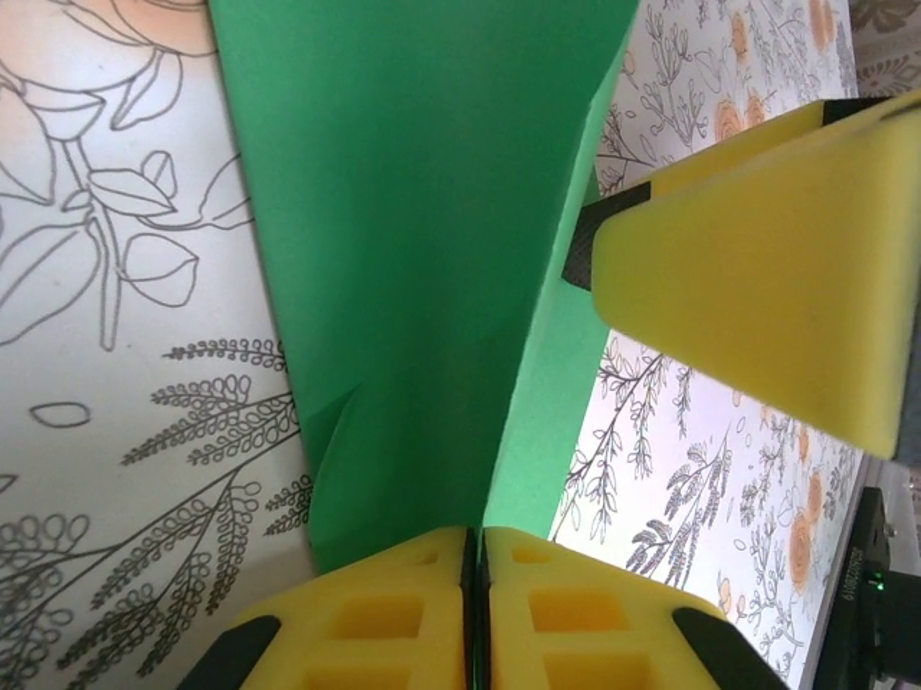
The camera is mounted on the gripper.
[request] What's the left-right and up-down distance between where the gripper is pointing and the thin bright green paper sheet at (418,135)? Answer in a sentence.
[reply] The sideways and vertical offset from the gripper's axis to the thin bright green paper sheet at (418,135) is 0.9 centimetres to the left and 6.4 centimetres up.
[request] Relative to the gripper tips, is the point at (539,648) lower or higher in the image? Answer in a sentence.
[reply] In the image, the point at (539,648) appears lower than the gripper tips.
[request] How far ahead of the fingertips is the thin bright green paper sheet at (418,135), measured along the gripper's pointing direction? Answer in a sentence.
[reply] To be level with the thin bright green paper sheet at (418,135), the gripper must still advance 1.9 centimetres.
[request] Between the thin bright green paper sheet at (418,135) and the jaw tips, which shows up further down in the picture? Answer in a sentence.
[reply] In the picture, the jaw tips appear further down.
